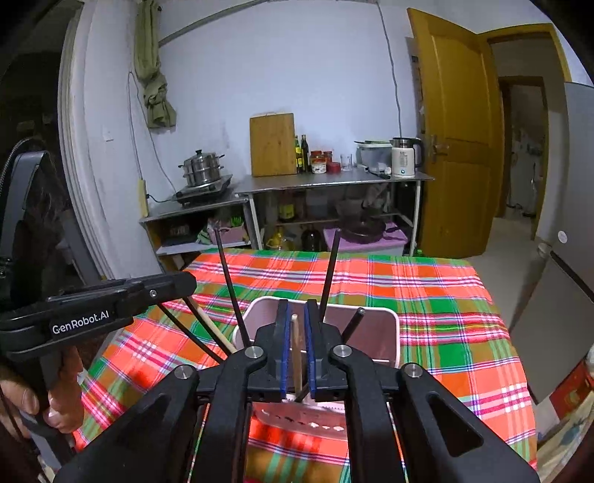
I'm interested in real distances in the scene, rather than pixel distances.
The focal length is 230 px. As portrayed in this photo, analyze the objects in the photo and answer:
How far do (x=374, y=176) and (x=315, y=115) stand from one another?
2.017ft

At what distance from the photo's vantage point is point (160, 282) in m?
0.131

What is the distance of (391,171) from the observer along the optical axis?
125.7cm

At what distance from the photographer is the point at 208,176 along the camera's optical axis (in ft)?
4.258

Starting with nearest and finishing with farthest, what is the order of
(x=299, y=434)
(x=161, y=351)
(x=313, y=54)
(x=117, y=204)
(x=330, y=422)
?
(x=330, y=422) < (x=299, y=434) < (x=161, y=351) < (x=117, y=204) < (x=313, y=54)

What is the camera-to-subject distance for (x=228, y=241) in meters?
1.336

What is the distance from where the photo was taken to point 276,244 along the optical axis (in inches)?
63.96

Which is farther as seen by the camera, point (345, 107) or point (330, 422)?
point (345, 107)

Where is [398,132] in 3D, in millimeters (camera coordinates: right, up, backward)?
(790, 892, -1456)

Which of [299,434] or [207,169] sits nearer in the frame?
[299,434]

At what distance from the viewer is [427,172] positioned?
4.119ft

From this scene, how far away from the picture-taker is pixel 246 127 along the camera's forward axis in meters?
1.447

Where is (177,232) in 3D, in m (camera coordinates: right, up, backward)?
(-0.803, 0.115, -1.414)

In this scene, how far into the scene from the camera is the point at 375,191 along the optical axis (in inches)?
58.87

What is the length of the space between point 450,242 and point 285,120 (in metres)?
1.547

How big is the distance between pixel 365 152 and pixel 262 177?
730 mm

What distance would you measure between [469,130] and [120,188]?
90.83 inches

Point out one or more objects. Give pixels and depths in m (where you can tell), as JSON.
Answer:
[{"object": "pink-white rectangular bin", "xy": [386, 334], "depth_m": 0.199}, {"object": "table", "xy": [427, 297], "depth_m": 0.378}, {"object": "wooden chopstick", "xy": [296, 353]}]
